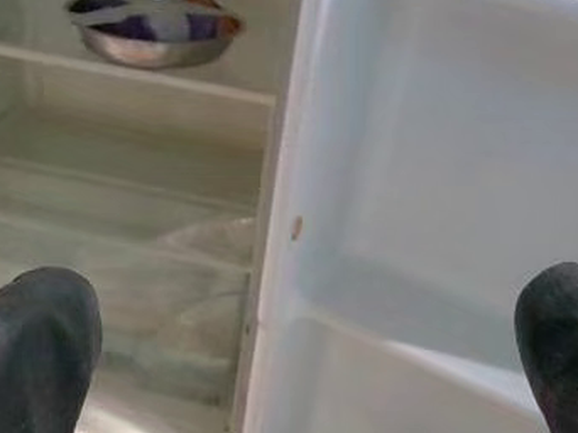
does the camera sit more than 17 centimeters from the point at (78, 366)
Write 1 for yes and 0 for no.
Answer:
0
does the camera sit more than 50 centimeters from the point at (526, 38)
Write 1 for yes and 0 for no.
Answer:
0
Distance of the point at (49, 296) relative to the point at (207, 393) (cm)? A rough figure will do.
Answer:
75 centimeters
